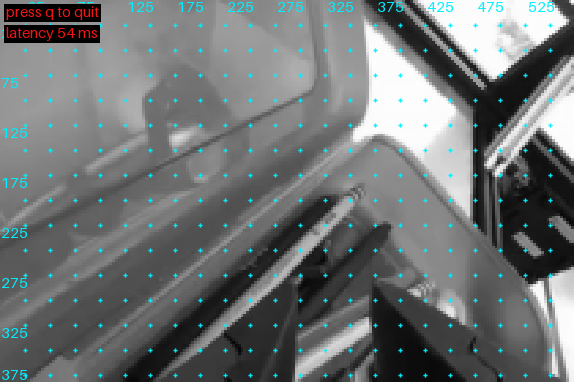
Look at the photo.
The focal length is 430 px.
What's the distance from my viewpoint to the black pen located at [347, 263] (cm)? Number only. 21.2
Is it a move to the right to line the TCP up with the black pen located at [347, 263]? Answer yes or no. yes
